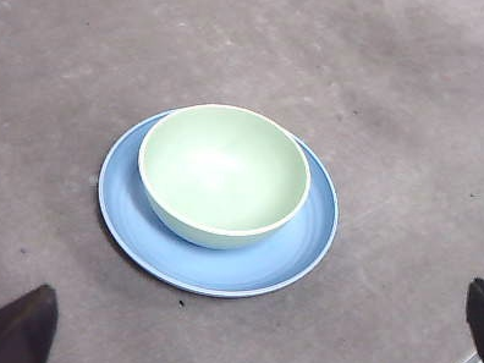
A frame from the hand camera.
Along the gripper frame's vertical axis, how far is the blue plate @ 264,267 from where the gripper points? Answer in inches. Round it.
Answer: down: 6 inches
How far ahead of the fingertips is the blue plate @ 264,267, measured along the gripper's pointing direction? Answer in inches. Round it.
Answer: 11 inches
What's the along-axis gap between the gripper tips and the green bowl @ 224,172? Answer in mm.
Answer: 360 millimetres
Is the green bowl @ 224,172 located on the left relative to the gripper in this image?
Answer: yes
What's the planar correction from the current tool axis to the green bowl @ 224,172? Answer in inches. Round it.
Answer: left: 1 inch, down: 4 inches
